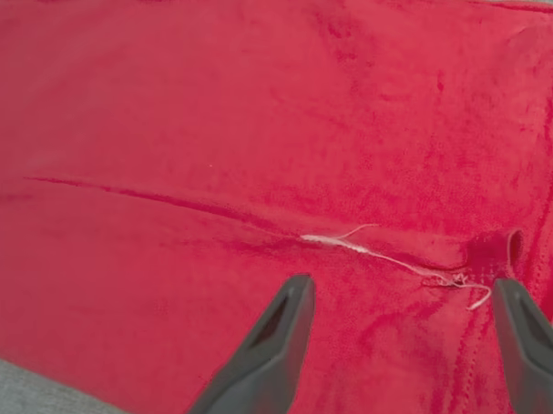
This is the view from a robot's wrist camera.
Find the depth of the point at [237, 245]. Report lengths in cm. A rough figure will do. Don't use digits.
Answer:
eighteen centimetres
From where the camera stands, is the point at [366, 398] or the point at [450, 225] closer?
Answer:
the point at [366, 398]
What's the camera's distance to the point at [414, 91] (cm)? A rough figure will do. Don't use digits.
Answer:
nineteen centimetres
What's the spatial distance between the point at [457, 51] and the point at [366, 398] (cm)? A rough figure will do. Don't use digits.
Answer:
sixteen centimetres
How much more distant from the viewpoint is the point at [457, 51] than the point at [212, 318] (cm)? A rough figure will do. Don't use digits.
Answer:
three centimetres
